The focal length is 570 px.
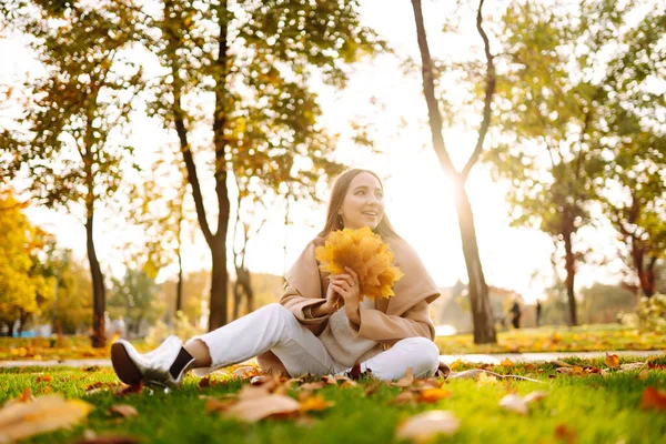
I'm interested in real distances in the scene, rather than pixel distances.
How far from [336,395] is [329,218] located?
2.20 m

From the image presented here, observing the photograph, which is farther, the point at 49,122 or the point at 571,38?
the point at 571,38

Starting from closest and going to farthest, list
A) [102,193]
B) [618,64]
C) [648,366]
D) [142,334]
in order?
[648,366], [102,193], [618,64], [142,334]

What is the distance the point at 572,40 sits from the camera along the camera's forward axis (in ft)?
50.2

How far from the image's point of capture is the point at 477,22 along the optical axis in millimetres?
12672

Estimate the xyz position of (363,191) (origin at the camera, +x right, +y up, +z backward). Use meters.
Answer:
(0.24, 0.24, -4.48)

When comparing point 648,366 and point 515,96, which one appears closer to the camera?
point 648,366

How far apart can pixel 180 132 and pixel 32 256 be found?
30103 mm

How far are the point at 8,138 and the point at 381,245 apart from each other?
739cm

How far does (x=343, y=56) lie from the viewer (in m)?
9.06

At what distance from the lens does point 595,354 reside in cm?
743

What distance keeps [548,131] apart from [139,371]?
48.1ft

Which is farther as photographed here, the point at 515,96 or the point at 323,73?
the point at 515,96

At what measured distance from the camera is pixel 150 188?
1712 cm

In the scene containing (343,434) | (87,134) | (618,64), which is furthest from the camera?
(618,64)

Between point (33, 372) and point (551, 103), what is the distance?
12.4 metres

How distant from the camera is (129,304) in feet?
236

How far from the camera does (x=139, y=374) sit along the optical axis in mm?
3084

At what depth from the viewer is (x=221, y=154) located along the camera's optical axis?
12078mm

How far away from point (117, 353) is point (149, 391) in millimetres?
267

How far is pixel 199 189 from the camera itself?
40.8ft

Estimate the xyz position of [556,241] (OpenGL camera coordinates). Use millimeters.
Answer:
(13801, -1199, -34969)

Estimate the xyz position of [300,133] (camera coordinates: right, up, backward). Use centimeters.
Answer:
(-61, 165, -1059)
